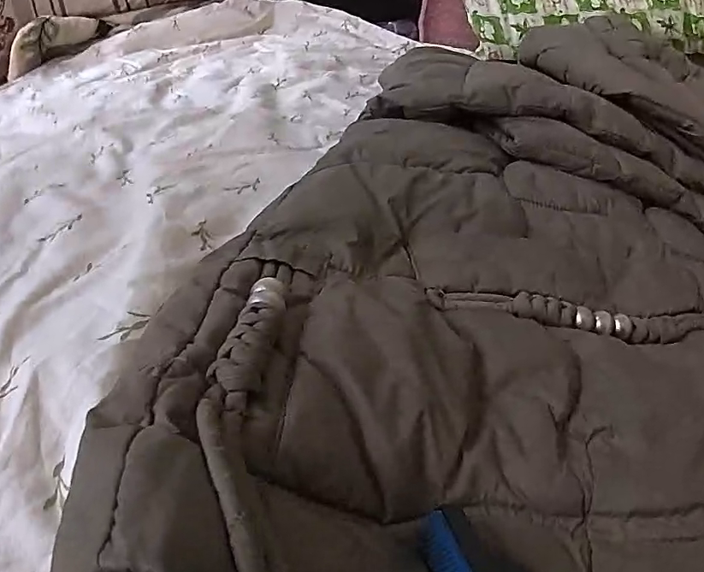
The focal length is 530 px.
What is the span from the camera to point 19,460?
0.120 metres

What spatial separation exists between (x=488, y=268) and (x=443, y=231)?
3.2 centimetres

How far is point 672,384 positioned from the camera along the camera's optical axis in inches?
6.27

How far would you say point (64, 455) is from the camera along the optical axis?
0.123 m

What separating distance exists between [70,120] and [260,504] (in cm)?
40.1

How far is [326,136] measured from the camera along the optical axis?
38.1 centimetres

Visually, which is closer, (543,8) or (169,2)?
(543,8)

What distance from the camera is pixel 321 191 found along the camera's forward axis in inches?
9.00

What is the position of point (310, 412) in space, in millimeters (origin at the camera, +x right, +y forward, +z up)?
(-10, 118, -29)

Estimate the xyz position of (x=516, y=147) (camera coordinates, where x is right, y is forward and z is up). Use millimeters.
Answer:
(102, 310, 88)

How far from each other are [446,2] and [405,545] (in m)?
0.711

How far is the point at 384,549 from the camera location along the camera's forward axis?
0.097 m

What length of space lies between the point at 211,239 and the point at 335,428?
0.140 metres

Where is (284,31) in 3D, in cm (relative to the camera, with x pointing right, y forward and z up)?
(-8.0, 64.5, 34.5)

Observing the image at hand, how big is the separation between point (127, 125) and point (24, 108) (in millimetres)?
181

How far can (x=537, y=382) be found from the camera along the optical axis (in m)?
0.150

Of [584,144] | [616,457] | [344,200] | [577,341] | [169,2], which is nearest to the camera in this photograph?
[616,457]

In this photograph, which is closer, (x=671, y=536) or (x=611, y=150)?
(x=671, y=536)

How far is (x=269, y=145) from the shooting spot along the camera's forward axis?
343mm

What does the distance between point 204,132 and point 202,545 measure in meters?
0.327

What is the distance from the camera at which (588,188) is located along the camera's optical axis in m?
0.286

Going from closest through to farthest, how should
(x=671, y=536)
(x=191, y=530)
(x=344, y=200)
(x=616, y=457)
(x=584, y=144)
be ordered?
(x=191, y=530), (x=671, y=536), (x=616, y=457), (x=344, y=200), (x=584, y=144)

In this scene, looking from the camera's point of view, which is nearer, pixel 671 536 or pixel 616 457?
pixel 671 536
